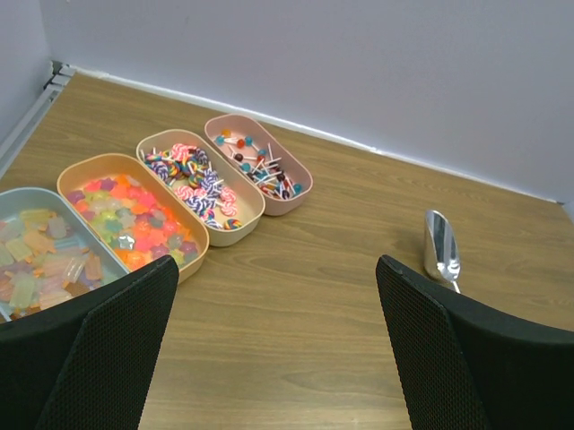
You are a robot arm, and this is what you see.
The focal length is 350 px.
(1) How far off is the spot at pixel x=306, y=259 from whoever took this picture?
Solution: About 0.500 metres.
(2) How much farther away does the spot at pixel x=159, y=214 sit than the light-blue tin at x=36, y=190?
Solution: It's 0.065 metres deeper.
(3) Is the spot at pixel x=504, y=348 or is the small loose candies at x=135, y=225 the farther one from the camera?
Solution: the small loose candies at x=135, y=225
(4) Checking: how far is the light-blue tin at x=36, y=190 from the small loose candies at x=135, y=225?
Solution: It's about 0.109 metres.
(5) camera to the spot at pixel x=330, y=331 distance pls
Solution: Roughly 0.442 metres from the viewpoint.
